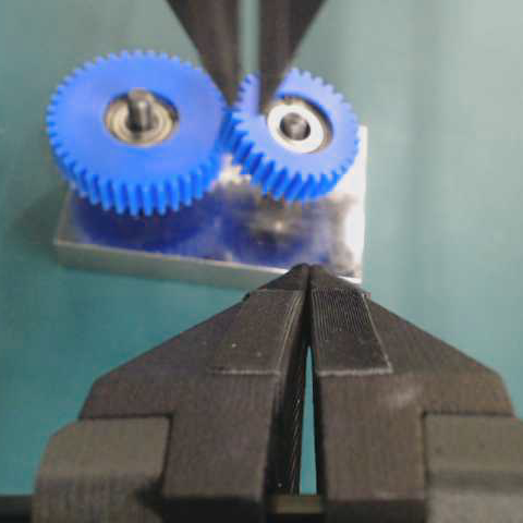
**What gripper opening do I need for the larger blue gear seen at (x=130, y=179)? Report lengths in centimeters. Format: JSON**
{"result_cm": 7.2}

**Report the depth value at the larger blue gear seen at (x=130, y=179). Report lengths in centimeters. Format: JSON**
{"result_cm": 28.4}

